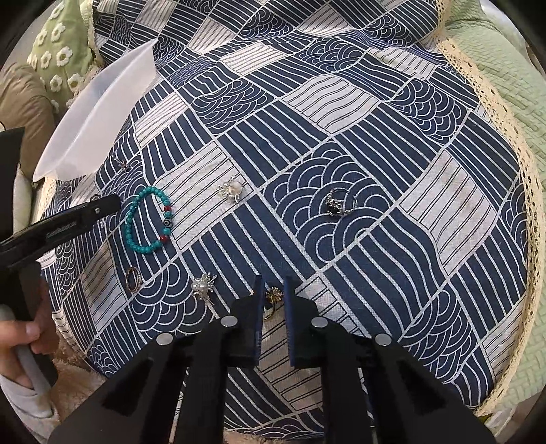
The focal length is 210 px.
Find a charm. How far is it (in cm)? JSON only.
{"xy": [232, 188], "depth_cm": 14.7}
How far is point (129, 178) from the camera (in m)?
0.186
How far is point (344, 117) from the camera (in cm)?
16.0
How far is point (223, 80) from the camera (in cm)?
20.9
